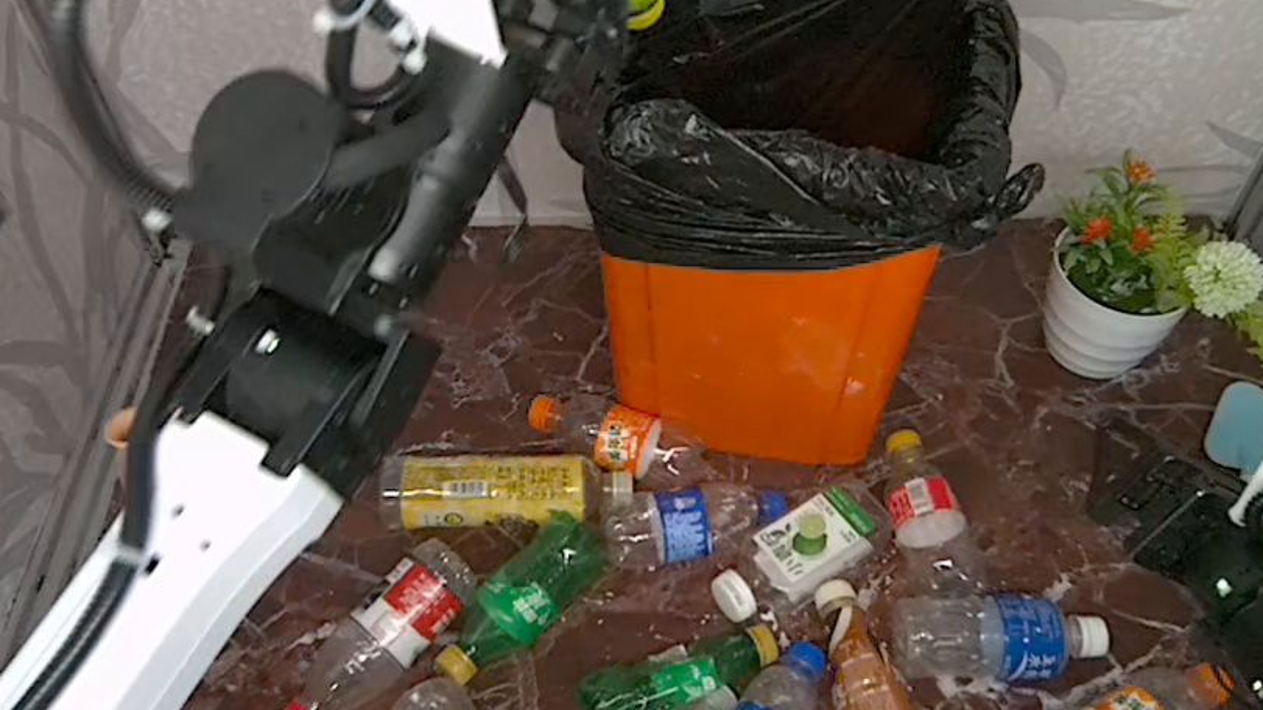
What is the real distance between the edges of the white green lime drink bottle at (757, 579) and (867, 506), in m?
0.11
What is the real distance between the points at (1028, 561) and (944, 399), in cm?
17.6
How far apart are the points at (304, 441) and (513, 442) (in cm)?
62.1
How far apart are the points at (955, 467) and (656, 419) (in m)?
0.28
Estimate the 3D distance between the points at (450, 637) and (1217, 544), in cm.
55.2
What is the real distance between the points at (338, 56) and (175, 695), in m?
0.25
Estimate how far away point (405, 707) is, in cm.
84.5
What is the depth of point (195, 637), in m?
0.43
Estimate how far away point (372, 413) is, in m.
0.46
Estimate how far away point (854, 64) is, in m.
0.99
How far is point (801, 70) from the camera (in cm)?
100.7
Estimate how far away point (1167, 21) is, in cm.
109.0
